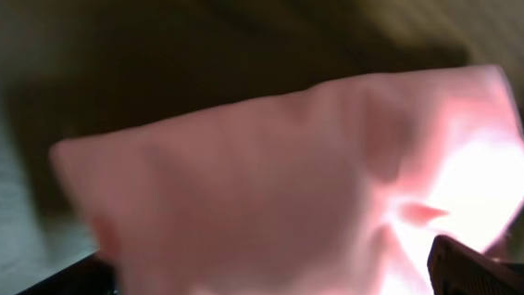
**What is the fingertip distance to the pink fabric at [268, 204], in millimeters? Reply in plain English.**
From the fingertips, the distance to the pink fabric at [268, 204] comes to 32 mm.

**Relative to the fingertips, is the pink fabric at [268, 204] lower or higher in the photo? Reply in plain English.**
The pink fabric at [268, 204] is higher in the photo.

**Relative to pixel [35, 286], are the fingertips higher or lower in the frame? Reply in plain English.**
In the frame, the fingertips appear higher than pixel [35, 286].

